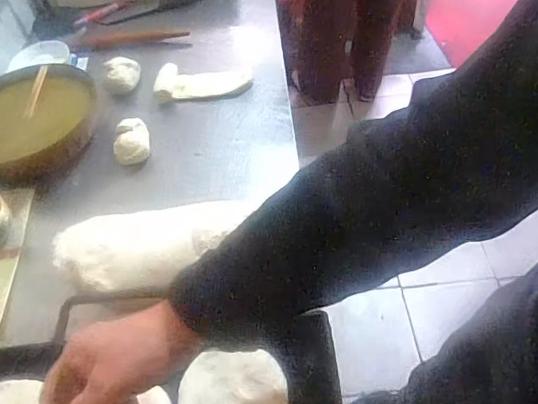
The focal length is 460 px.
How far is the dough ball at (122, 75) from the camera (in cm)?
91.2
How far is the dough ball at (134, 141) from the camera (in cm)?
79.5
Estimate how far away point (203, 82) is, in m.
0.892
